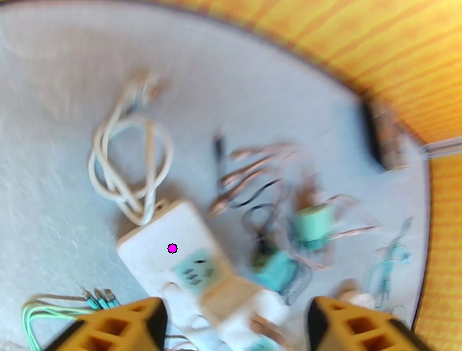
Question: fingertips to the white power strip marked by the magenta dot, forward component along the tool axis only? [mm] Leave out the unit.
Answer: 94

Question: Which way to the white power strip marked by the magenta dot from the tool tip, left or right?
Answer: left

